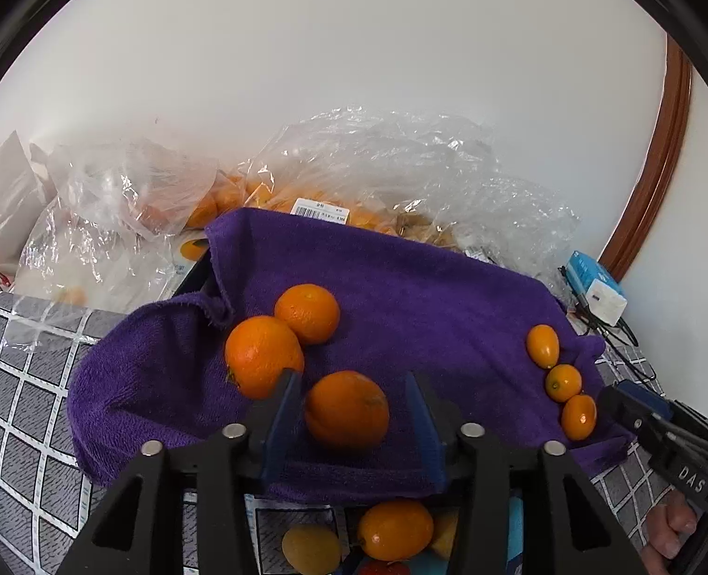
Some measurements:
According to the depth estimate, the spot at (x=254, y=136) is 0.310 m from the camera.
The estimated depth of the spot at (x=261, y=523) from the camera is 0.090 m.
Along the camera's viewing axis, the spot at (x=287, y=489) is 0.088 m out.
